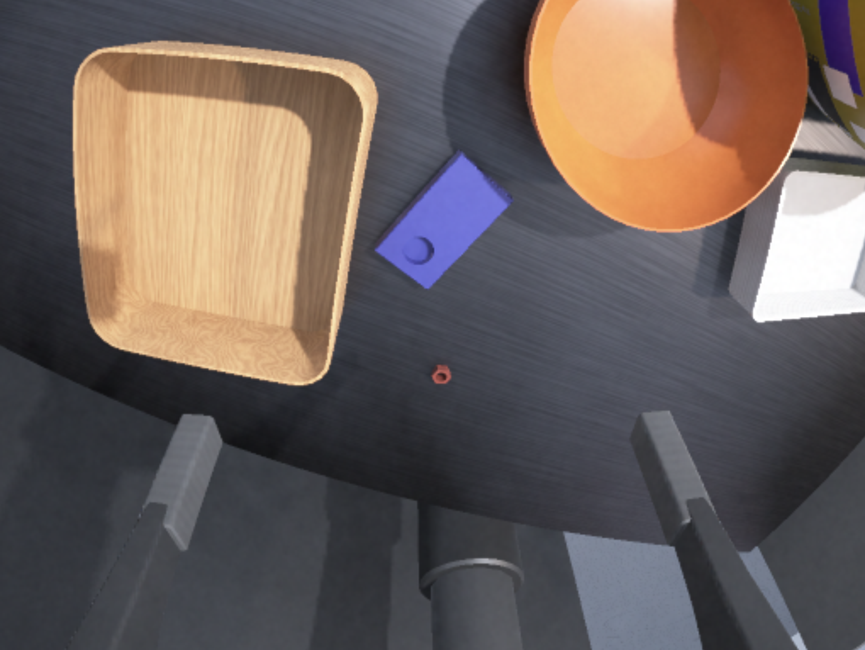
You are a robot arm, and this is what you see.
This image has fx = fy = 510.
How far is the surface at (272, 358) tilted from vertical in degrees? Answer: 0 degrees
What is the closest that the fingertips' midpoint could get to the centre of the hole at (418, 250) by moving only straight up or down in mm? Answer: 15 millimetres
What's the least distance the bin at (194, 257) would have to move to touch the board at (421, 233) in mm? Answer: 12 millimetres
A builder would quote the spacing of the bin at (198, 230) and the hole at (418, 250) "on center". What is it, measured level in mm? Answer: 96 millimetres
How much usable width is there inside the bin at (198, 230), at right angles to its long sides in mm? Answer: 124 millimetres
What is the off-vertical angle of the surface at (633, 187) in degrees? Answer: 32 degrees
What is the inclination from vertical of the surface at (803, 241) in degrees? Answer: 90 degrees
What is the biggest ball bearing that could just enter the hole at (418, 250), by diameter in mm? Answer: 15 millimetres
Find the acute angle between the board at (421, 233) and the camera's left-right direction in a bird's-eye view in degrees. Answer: 49 degrees
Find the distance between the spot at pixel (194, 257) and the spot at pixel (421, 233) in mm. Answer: 122 millimetres
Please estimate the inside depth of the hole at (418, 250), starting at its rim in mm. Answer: 5 millimetres
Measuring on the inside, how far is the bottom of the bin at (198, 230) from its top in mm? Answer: 45 millimetres
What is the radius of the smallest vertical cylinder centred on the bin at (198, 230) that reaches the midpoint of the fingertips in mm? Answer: 94 millimetres
